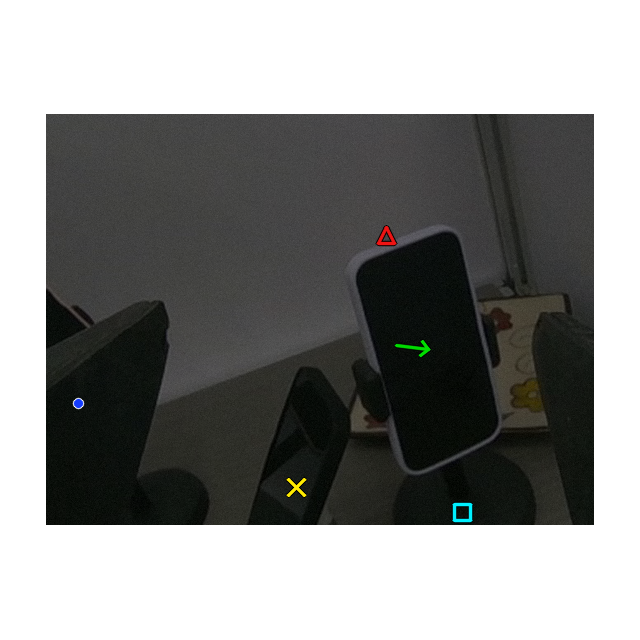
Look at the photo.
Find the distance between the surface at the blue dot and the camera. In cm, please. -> 11.0
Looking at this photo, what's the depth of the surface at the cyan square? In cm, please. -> 49.9
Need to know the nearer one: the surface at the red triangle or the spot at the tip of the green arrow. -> spot at the tip of the green arrow
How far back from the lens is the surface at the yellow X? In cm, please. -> 41.8
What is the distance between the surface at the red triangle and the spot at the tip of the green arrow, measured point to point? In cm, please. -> 42.0
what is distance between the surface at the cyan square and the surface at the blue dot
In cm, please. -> 43.7
